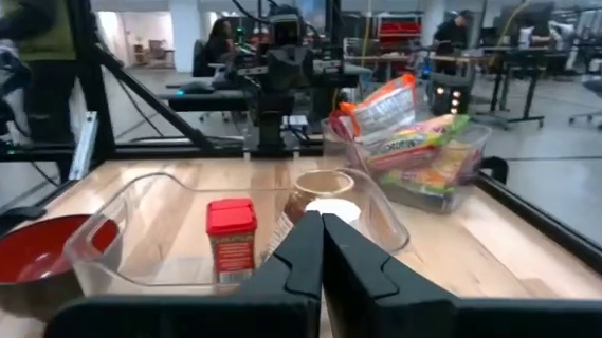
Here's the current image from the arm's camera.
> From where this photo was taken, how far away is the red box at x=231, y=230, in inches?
12.2 inches
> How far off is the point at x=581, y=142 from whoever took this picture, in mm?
3843 millimeters
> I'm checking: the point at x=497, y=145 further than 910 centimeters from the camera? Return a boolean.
False
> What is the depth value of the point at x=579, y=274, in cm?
39.2 centimeters
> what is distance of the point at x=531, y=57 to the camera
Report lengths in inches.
180.0 inches
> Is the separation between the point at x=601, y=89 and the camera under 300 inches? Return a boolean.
True
